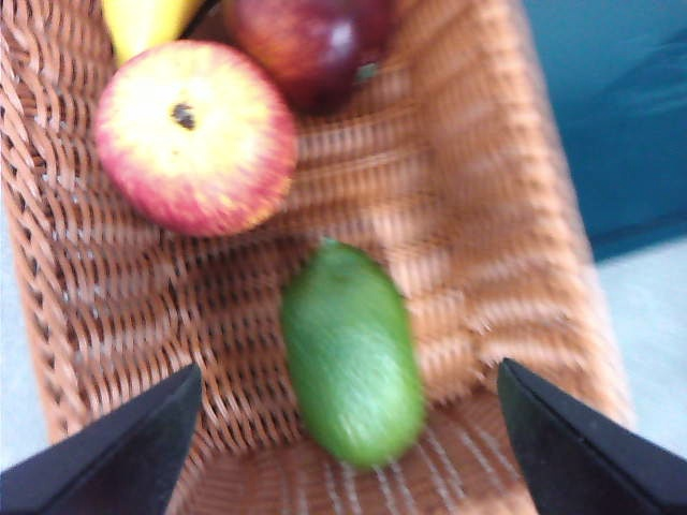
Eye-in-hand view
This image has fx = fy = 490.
Question: Sliding a ruler held flat across the picture from its top edge downward, which of the red apple or the avocado does the ruler reach first?
Answer: The red apple

Question: If I'm facing the camera, should I look to my left or right of the red apple to find the dark plum?
Answer: Left

Question: Does nudging the red apple on its right side, as the camera sees it, move it farther or closer, relative to the avocado?
Answer: Farther

Question: Which is nearer to bumping into the bottom border of the picture: the dark plum or the avocado?
Answer: The avocado

